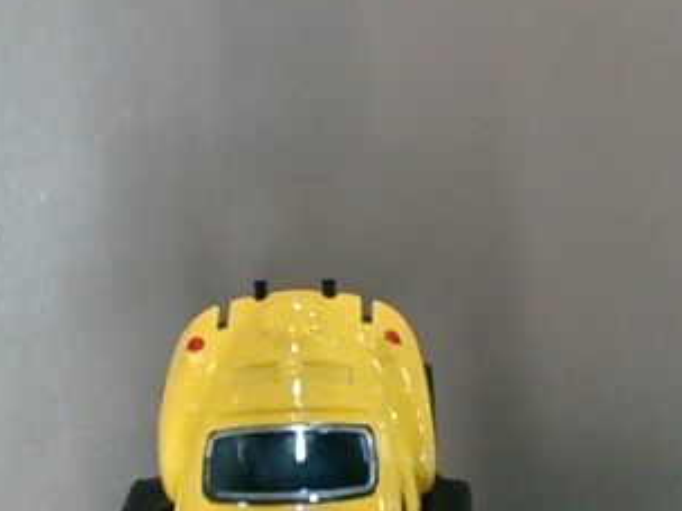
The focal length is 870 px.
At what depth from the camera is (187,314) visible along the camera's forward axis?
0.283 metres

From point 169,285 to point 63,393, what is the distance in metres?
0.047

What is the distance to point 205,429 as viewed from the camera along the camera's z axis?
13.9 cm

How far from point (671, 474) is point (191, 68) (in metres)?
0.225

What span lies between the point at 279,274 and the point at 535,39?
0.121 meters

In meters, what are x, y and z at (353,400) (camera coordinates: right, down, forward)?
(0.002, 0.023, 0.139)

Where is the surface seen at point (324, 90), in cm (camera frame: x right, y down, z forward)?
(-0.5, -5.5, 28.6)

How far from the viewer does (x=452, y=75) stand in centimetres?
29.5

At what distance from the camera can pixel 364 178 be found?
291mm

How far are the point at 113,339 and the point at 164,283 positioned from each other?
0.024 metres

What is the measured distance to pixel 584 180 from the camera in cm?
30.7

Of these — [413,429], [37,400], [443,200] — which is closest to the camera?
[413,429]

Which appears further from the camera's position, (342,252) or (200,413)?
(342,252)

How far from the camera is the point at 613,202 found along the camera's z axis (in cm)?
31.0

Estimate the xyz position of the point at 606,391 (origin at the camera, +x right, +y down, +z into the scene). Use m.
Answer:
(0.096, 0.049, 0.315)

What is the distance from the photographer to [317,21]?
284mm

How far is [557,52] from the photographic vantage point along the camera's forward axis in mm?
301

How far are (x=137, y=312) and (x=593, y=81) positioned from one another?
0.176 meters

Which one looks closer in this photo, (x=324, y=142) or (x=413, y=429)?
(x=413, y=429)

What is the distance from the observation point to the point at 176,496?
144 mm

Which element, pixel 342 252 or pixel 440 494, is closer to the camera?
pixel 440 494

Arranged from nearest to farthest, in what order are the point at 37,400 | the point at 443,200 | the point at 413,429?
the point at 413,429, the point at 37,400, the point at 443,200

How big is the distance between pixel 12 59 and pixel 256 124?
0.078 meters
